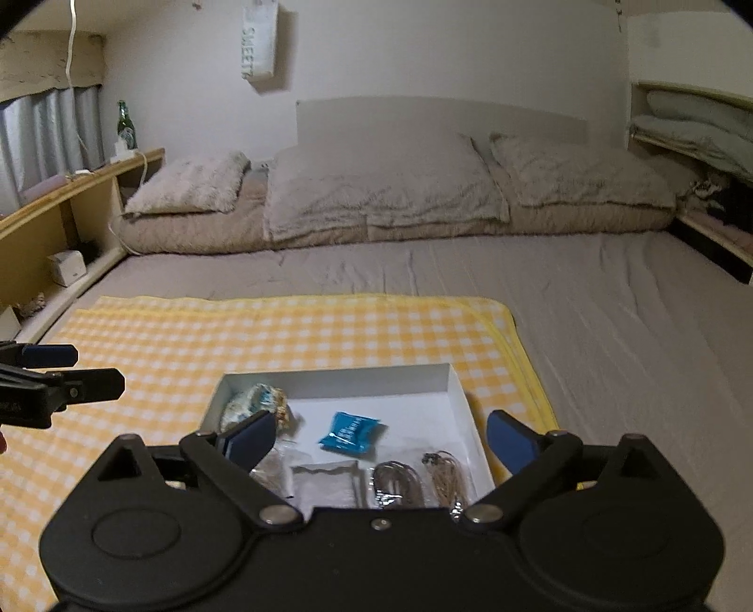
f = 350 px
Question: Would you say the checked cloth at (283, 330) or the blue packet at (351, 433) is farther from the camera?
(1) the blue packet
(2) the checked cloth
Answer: 2

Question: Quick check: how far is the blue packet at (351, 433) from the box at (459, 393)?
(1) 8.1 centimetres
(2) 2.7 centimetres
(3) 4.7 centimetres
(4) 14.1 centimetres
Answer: 4

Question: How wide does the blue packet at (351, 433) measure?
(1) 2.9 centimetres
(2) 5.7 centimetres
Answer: 2

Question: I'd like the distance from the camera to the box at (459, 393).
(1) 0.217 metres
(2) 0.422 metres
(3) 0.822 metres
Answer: 2

